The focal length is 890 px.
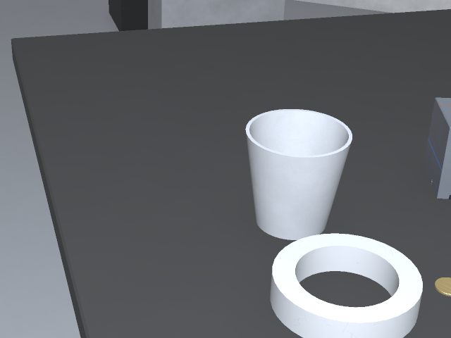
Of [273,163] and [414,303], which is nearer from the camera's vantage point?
[414,303]

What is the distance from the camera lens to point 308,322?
61.8 centimetres

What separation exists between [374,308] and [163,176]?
26.9 cm

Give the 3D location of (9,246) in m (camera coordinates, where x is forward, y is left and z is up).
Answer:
(2.364, 0.572, -0.204)

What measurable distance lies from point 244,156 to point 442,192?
188 millimetres

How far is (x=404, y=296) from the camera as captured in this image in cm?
63.4

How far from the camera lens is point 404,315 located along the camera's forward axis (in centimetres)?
61.9

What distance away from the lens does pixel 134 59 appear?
1056 mm

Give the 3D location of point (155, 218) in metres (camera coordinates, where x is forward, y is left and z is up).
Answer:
(0.754, 0.059, -0.042)

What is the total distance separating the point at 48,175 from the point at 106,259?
144 mm

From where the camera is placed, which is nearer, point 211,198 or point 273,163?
point 273,163

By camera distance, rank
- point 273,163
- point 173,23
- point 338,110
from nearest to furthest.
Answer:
point 273,163
point 338,110
point 173,23

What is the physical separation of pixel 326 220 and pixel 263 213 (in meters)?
0.054

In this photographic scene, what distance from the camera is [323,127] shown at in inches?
29.53

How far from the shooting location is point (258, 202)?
731 mm

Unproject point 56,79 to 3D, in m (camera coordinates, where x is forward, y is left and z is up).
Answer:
(0.995, 0.188, 0.099)

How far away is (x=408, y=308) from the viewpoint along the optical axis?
622 millimetres

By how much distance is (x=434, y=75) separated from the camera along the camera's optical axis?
1.050 metres

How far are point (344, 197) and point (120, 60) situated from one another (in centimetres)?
37.5

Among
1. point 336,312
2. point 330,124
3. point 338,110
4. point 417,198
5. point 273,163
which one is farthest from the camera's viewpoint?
point 338,110

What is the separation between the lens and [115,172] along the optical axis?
81.9 centimetres

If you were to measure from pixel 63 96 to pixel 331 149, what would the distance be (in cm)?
34.3

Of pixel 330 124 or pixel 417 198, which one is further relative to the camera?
pixel 417 198
